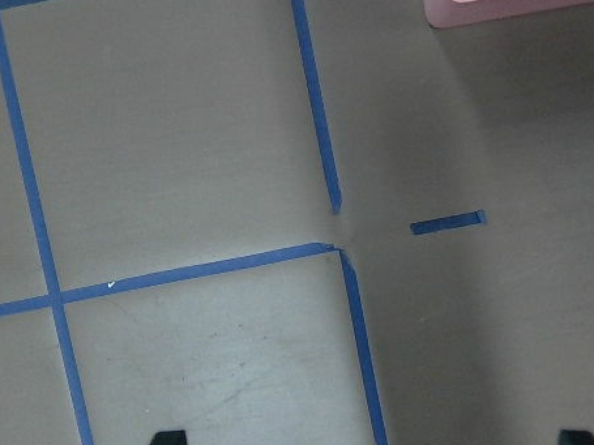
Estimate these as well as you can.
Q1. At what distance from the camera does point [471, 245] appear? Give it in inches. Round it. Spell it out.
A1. Nineteen inches

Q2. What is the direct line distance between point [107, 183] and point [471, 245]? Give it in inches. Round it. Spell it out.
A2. Twelve inches

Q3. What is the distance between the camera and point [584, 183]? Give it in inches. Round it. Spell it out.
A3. Nineteen inches

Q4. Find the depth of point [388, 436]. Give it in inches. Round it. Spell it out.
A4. Twenty inches

